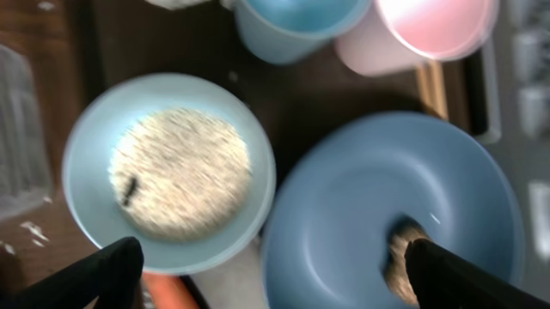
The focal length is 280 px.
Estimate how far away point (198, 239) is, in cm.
19.0
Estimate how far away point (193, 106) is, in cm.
18.5
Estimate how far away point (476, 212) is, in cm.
22.5
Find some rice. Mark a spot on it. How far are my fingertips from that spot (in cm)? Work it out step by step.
Where the fingertips would meet: at (274, 253), depth ≈ 9.5 cm
Rice: at (182, 154), depth ≈ 19.6 cm
Forward = object depth − fingertip depth = 19.6 − 9.5 = 10.1 cm
Right of the fingertips ≈ -6.6 cm
Down from the fingertips ≈ -3.4 cm
Distance = √(forward² + right² + down²) = √(10.1² + (-6.6)² + (-3.4)²) = 12.5 cm
